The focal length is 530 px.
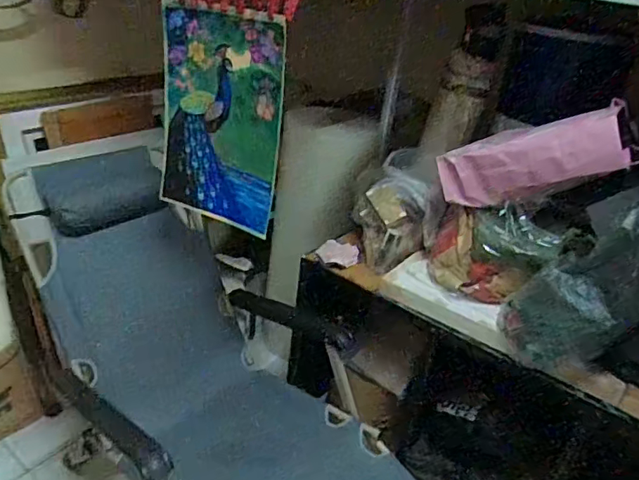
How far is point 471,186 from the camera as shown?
1.34 meters

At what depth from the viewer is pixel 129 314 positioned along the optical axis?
1.46 metres

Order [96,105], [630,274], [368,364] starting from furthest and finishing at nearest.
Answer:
[96,105] → [368,364] → [630,274]

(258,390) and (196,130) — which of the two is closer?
(196,130)

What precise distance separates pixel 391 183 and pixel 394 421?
743 millimetres

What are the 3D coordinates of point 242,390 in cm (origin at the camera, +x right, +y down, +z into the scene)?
(-22.0, 42.9, 150.6)

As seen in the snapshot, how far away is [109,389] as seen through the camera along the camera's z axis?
1375mm

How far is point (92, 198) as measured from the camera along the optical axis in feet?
4.75

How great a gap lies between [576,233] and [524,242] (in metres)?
0.11

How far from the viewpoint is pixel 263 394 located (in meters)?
1.51

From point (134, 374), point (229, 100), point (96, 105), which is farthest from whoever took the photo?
point (96, 105)

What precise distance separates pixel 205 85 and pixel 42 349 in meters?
1.08

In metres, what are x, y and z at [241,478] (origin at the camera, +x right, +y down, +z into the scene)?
(-0.210, 0.642, 1.426)

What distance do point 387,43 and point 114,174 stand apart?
3.167 feet

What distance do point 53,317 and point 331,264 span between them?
0.75 m

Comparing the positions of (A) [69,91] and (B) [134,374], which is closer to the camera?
(B) [134,374]

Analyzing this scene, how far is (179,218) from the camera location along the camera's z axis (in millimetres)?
1599

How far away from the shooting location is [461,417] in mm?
1522

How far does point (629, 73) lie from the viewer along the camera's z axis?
1.29 meters

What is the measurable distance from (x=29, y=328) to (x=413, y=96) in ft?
4.83

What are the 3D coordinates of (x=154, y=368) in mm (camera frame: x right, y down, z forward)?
(-453, 352, 1447)

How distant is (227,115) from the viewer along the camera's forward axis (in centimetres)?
125.5
